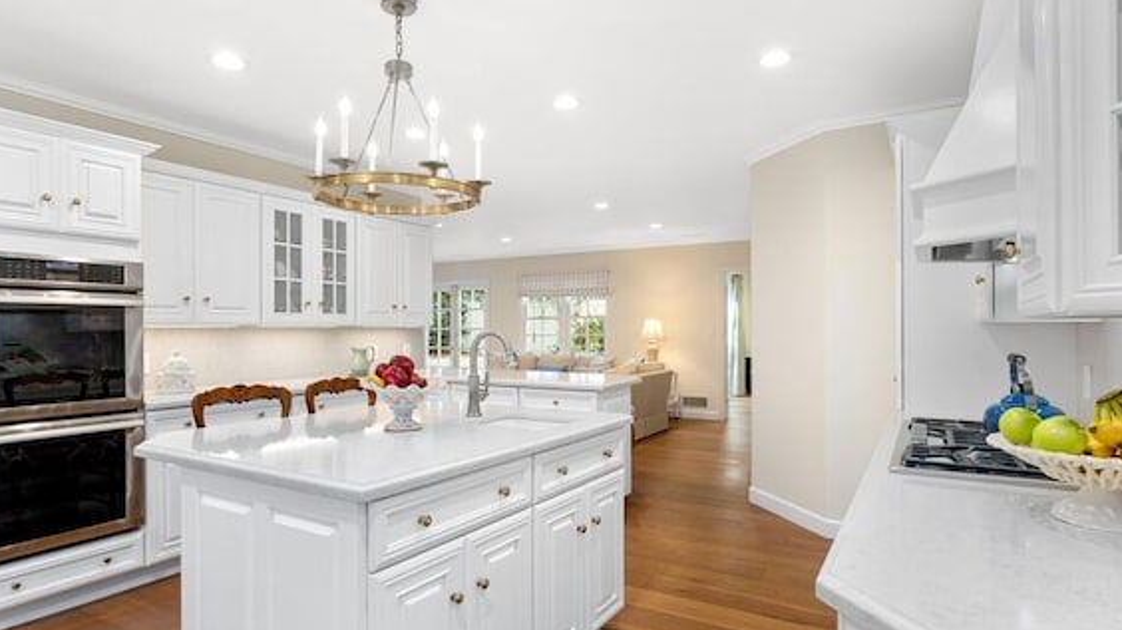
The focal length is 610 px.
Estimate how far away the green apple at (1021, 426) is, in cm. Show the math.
Edge pixels: (999, 419), (1034, 431)
True size ≈ 8.2 cm
Size in the image = sqrt((1034 - 999)^2 + (431 - 419)^2) = 37 px
Depth = focal length * true size / size in the image = 610 * 8.2 / 37 = 135.2 cm
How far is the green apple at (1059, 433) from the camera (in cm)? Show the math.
Edge pixels: (1031, 436), (1088, 436)
True size ≈ 10.6 cm
Size in the image = 1088 - 1031 = 57 px
Depth = focal length * true size / size in the image = 610 * 10.6 / 57 = 113.4 cm
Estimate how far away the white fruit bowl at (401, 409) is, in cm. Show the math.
Edge pixels: (401, 387), (401, 432)
True size ≈ 16.0 cm
Size in the image = 432 - 387 = 45 px
Depth = focal length * true size / size in the image = 610 * 16.0 / 45 = 216.9 cm
